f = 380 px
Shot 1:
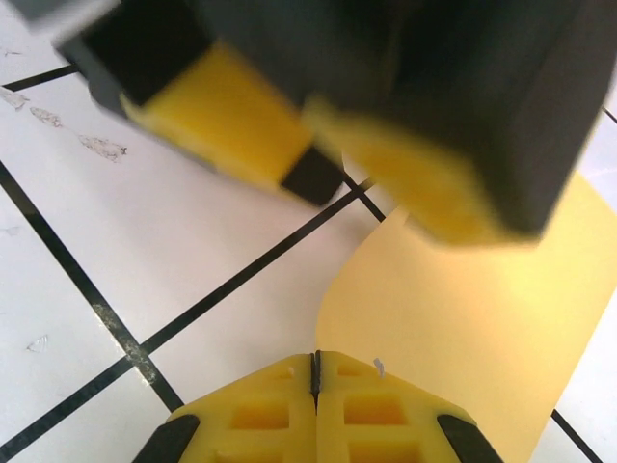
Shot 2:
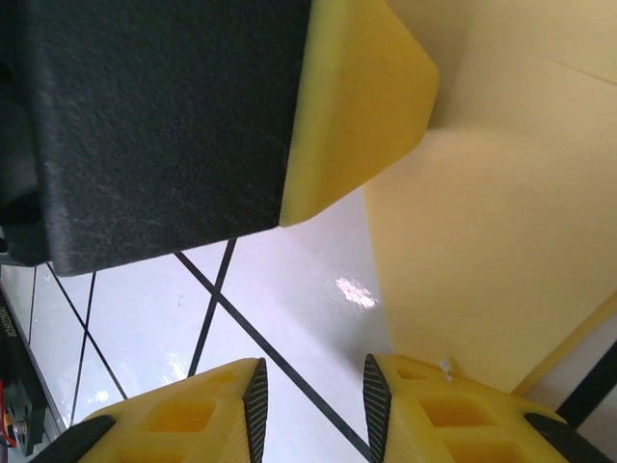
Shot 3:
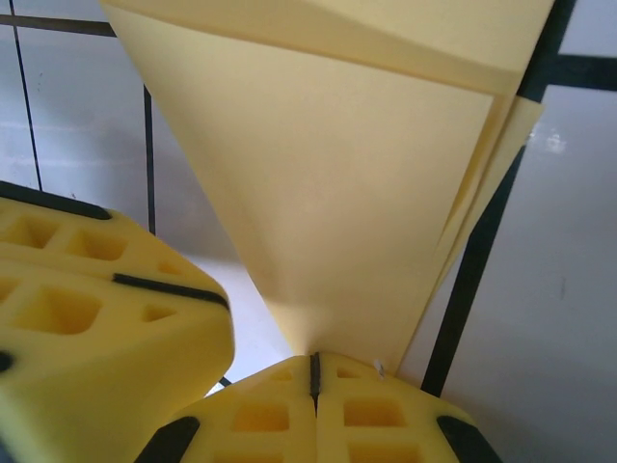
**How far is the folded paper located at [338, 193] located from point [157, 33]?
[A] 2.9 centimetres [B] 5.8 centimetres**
B

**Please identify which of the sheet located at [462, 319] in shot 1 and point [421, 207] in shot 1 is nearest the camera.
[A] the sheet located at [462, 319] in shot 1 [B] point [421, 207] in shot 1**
B

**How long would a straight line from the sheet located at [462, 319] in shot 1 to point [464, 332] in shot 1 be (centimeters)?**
0.5 centimetres.

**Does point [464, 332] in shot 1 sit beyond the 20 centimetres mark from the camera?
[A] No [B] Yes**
A

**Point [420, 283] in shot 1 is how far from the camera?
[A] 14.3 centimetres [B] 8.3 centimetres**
A

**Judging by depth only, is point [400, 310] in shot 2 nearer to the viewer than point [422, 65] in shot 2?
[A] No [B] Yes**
A

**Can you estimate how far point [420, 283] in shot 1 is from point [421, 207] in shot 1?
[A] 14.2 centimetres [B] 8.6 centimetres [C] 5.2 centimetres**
B

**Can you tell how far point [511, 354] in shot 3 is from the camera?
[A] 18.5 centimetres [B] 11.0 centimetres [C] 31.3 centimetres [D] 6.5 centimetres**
D

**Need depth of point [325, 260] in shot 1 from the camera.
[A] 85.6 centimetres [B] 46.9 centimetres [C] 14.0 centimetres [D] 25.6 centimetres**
C

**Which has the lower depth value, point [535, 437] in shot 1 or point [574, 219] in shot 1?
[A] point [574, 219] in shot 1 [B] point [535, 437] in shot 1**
B

